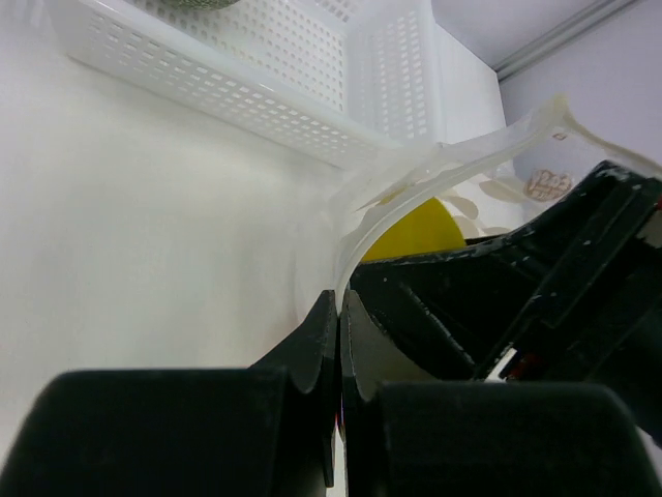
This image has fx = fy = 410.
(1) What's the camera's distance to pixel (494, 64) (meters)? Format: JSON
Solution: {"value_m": 0.81}
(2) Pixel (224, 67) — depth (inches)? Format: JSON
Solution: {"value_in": 10}
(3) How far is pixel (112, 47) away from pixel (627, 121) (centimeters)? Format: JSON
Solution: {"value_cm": 72}
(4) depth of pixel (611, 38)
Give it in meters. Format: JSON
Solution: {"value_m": 0.68}
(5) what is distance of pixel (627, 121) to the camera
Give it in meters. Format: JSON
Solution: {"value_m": 0.64}
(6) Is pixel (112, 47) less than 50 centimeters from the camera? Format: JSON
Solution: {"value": true}
